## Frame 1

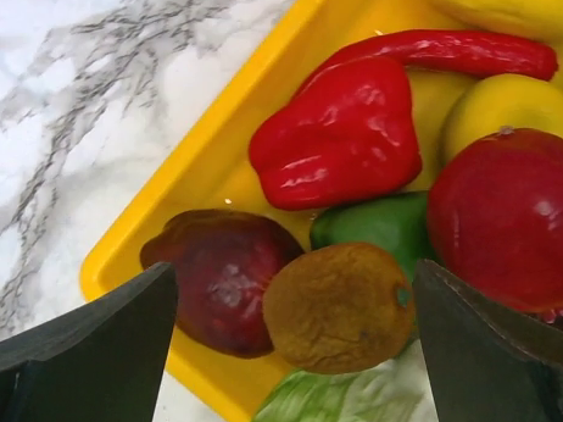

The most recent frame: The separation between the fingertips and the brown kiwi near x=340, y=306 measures 1.4 inches.
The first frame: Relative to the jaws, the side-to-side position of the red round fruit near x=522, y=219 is 3.2 inches to the right.
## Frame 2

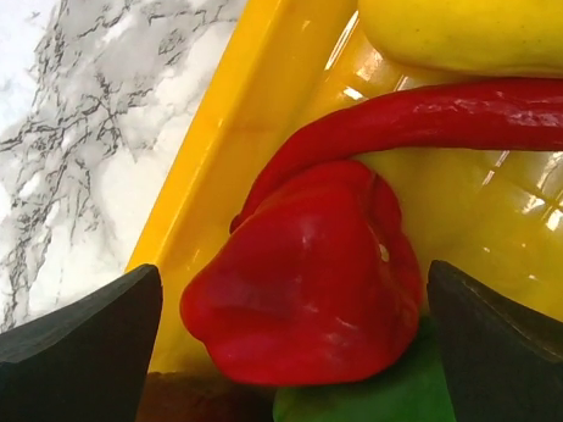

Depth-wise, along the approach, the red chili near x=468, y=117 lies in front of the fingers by 1.8 inches.
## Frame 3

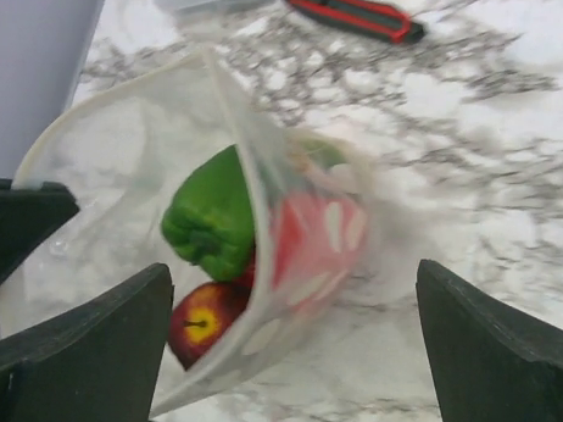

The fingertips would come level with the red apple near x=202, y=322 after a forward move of 2.7 inches.
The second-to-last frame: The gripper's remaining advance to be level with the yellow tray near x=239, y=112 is 1.6 inches.
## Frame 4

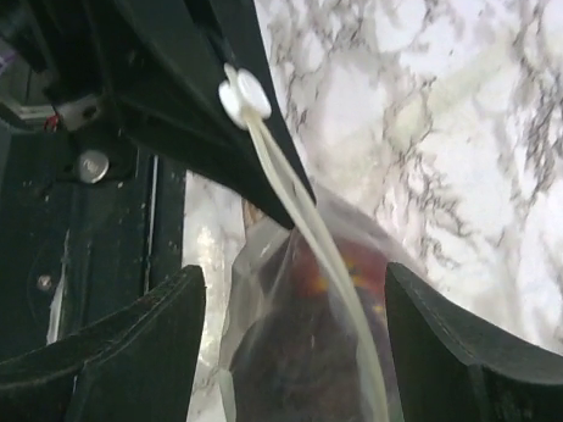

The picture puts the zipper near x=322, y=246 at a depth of 6.5 inches.
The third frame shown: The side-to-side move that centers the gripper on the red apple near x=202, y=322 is 2.6 inches to the left.
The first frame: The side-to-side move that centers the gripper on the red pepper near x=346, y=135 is 0.9 inches to the right.
